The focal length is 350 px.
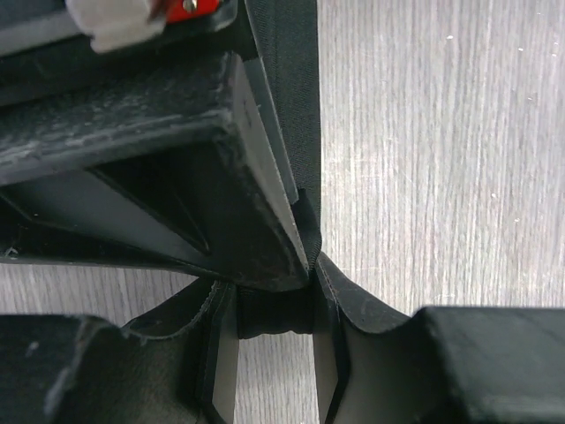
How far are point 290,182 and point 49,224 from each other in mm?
75

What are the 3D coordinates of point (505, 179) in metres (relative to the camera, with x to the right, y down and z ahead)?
(0.108, -0.017, 0.167)

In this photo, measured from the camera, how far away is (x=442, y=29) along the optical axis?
15.1cm

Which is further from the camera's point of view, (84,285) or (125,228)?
(84,285)

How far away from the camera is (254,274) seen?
9.8 cm

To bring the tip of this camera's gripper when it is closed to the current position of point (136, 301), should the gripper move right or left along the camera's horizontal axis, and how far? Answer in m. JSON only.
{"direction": "left", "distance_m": 0.061}

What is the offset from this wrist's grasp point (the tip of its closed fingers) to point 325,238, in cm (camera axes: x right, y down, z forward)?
(2.2, -0.7, 0.9)

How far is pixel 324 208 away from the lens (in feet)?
0.513

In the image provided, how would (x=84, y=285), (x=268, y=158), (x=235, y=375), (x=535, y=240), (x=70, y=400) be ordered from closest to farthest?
(x=70, y=400) → (x=268, y=158) → (x=235, y=375) → (x=84, y=285) → (x=535, y=240)

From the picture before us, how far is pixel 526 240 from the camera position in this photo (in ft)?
0.570

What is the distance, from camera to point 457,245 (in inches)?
6.64

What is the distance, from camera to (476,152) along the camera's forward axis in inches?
6.39

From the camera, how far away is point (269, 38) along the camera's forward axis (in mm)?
134

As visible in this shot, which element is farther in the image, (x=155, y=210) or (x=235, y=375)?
(x=235, y=375)

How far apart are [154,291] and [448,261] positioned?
0.457 feet

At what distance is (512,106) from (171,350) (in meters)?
0.181

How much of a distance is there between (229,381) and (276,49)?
121 millimetres

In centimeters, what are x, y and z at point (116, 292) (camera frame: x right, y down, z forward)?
(-7.3, 3.4, 14.9)

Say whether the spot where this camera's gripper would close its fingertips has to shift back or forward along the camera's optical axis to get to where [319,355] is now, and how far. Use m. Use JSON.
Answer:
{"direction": "back", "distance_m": 0.044}

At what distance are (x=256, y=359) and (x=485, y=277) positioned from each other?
4.78 inches

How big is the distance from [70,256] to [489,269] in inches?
7.12

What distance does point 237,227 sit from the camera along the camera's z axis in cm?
7.8

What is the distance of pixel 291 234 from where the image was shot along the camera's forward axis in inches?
3.37

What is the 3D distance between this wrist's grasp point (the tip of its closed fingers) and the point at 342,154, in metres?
0.054

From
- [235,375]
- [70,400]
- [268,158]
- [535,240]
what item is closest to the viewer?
[70,400]

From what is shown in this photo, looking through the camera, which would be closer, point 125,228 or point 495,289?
point 125,228

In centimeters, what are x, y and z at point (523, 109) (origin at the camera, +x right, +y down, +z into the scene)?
(11.4, -4.9, 16.2)
